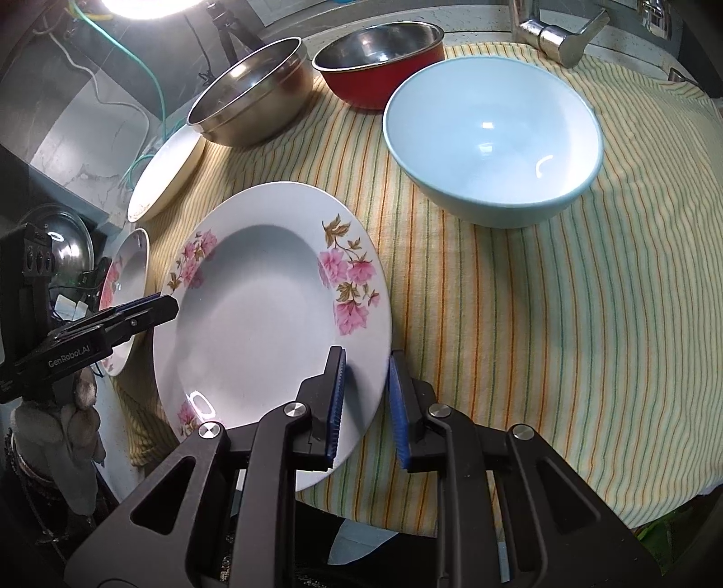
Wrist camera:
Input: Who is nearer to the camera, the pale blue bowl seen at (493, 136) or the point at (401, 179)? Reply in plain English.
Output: Of the pale blue bowl seen at (493, 136) and the point at (401, 179), the shallower in depth is the pale blue bowl seen at (493, 136).
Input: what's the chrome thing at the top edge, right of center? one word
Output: Faucet
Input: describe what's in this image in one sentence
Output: A black gripper holds the rim of a white plate with pink flowers over a striped cloth, with several bowls and other dishes around it near a faucet.
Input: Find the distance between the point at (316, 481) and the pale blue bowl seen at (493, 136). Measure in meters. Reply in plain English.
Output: A straight line from the point at (316, 481) to the pale blue bowl seen at (493, 136) would be 0.22 m long.
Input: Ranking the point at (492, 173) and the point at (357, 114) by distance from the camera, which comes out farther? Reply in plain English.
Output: Ranking the point at (492, 173) and the point at (357, 114) by depth, the farther comes out as the point at (357, 114).
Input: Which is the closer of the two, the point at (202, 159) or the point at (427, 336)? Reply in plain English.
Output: Of the point at (202, 159) and the point at (427, 336), the shallower in depth is the point at (427, 336).
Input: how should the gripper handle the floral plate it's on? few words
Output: Grip the rim gently, keep it steady
